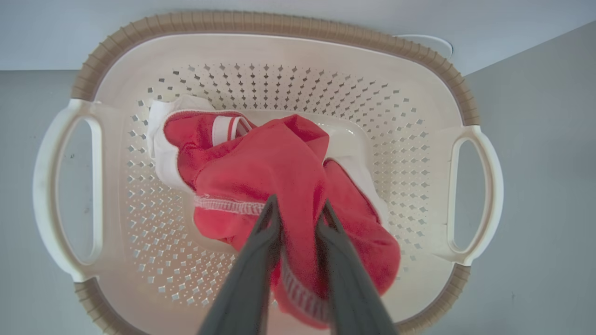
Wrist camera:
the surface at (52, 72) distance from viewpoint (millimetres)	159
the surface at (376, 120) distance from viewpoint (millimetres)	215
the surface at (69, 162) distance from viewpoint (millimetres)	191
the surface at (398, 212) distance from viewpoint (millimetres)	208
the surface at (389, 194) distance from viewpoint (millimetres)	215
